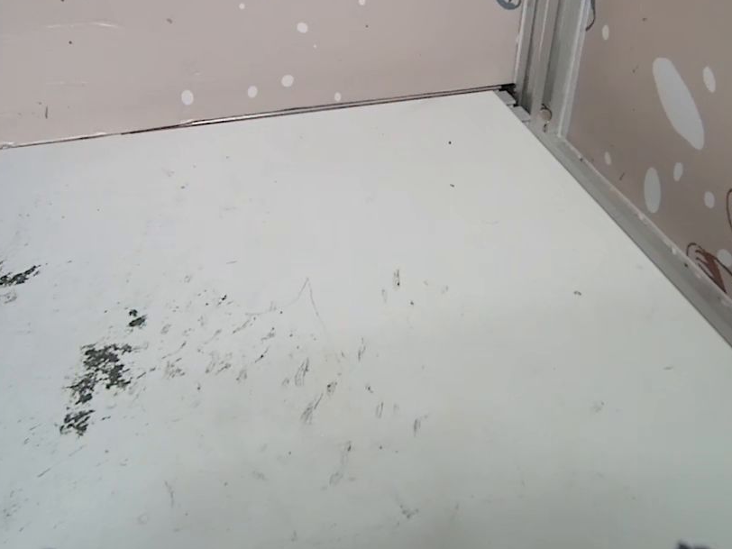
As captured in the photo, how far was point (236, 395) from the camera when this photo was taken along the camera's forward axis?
0.265 m

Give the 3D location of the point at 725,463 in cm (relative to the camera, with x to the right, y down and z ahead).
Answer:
(14.0, 6.8, 23.9)

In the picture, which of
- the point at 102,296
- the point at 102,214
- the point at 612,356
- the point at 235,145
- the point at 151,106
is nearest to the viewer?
the point at 612,356

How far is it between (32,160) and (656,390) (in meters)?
0.398

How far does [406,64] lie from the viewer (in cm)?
49.4

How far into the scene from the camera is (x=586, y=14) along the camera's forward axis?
0.454 metres

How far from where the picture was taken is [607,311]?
0.986 feet

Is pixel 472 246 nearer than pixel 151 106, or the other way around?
pixel 472 246

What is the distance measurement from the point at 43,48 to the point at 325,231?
256 millimetres

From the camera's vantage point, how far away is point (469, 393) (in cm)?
26.5

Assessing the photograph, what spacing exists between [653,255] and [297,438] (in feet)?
0.700

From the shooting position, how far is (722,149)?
0.347 metres

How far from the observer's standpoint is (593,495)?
0.755 ft

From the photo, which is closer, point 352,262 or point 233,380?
point 233,380

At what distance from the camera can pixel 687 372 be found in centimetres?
27.2

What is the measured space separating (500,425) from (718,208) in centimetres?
21.2

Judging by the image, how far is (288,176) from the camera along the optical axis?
1.291 feet

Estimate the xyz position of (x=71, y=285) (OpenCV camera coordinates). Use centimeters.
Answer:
(-15.2, 0.4, 31.7)

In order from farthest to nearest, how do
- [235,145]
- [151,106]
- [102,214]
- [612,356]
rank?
[151,106]
[235,145]
[102,214]
[612,356]

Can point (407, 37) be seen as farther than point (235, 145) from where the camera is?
Yes

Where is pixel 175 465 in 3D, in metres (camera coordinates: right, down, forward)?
(-0.073, 0.068, 0.241)

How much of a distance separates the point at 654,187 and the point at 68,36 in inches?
16.72

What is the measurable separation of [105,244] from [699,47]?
1.179 ft
